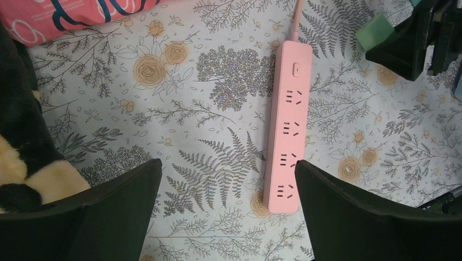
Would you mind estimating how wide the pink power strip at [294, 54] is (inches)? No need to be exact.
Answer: 2 in
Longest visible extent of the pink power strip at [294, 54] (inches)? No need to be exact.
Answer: 9 in
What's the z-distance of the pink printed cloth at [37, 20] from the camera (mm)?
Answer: 233 mm
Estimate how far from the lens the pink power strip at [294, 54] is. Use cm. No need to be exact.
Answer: 31 cm
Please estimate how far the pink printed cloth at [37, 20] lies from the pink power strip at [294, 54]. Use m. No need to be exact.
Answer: 0.29 m
